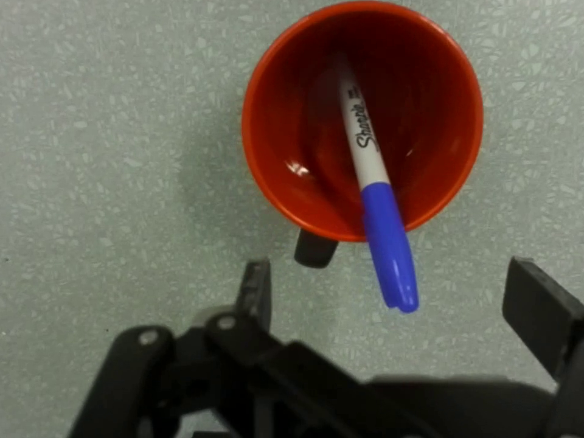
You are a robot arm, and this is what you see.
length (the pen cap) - 2 inches
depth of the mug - 9 inches
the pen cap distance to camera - 6 inches
